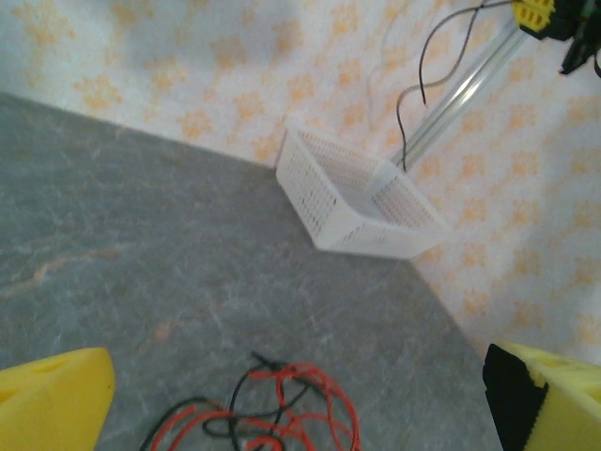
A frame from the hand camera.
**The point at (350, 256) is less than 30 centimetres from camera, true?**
nope

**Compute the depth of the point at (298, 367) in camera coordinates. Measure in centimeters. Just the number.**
39

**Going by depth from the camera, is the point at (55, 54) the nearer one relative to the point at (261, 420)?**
nope

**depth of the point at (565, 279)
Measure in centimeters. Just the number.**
63

